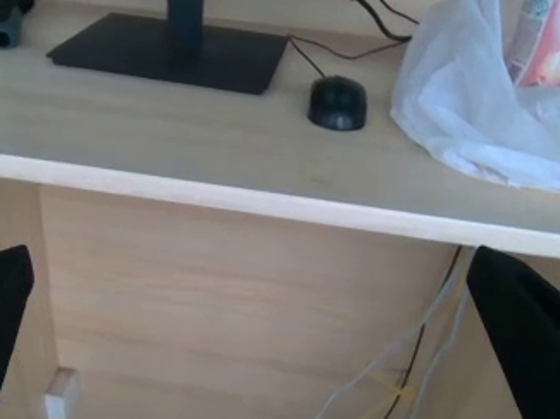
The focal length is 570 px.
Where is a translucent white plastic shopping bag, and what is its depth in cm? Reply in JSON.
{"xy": [541, 137], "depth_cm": 42.0}
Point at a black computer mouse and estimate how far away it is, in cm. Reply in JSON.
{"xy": [338, 93], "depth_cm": 51.0}
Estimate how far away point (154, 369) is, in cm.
122.0
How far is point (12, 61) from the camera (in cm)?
57.3
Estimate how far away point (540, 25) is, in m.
0.48
